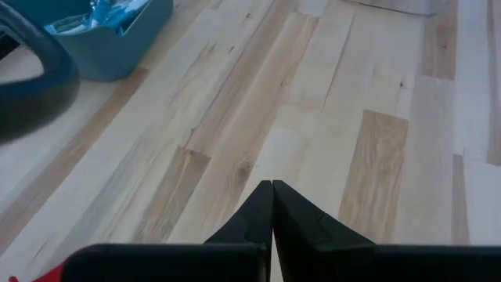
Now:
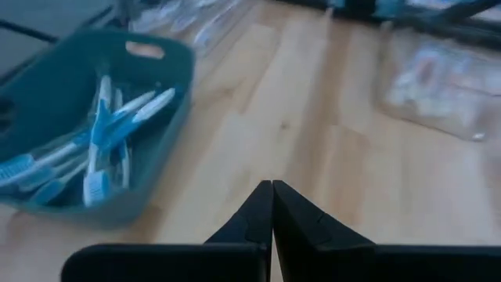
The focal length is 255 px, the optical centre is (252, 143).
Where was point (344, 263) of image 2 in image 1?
on the gripper
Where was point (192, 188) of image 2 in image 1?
[170, 57]
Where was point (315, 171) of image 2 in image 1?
[268, 42]
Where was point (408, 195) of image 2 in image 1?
[345, 55]
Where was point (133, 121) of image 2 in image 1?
[125, 10]
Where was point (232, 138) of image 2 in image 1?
[205, 25]
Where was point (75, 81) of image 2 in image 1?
out of view
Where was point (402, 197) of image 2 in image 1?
[340, 56]
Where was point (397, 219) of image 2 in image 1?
[331, 70]
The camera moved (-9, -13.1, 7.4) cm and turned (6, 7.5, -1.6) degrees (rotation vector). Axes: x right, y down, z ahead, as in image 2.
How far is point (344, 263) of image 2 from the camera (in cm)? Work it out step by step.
Same point in image 1: it moves with the camera, so can't triangulate
Depth ≈ 4.4 cm
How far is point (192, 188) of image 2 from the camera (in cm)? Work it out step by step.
Same point in image 1: (170, 57)
Lens distortion: small
Corrected for the turn = (170, 57) rotated by (-6, -7.5, 1.6) degrees = (137, 80)
Disparity in y = 80 − 188 = -108 px
Pixels from centre = 80 − 143 = -63 px
Depth = (focal length × move down − pixels from centre × move ahead) ÷ disparity = (255 × (-13.1) − (-63) × 7.4) ÷ (-108) = (-3340.5 − (-466.2)) ÷ (-108) = -2874.3 ÷ (-108) = 26.6 cm
